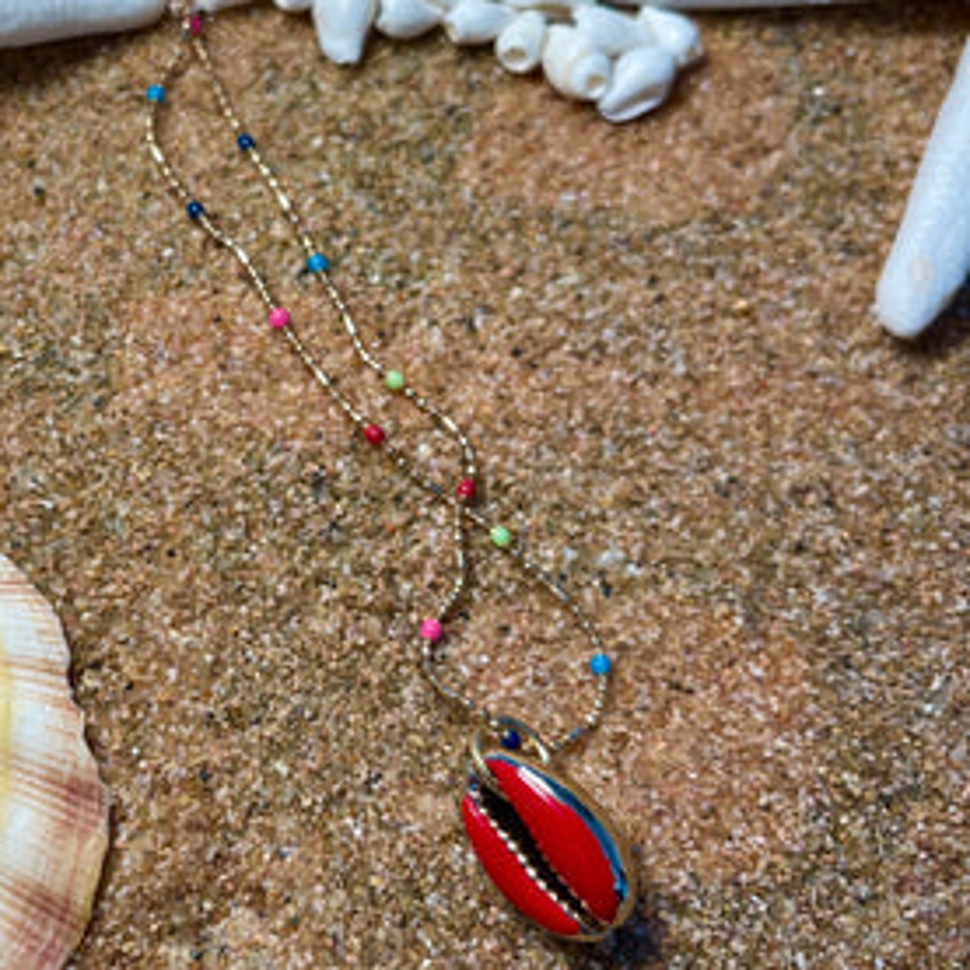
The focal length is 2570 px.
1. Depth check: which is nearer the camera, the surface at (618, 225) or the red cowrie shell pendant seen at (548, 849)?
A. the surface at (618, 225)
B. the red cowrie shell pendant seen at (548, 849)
B
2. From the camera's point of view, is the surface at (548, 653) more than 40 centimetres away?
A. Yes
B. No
B
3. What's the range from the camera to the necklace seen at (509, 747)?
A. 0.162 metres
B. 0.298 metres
B
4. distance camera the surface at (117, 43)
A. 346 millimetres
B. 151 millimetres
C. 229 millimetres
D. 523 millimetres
A
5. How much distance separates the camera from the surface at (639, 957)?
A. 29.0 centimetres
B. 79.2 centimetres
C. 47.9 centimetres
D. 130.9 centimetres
A
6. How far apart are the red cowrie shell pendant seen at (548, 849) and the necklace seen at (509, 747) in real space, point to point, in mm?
18 millimetres.
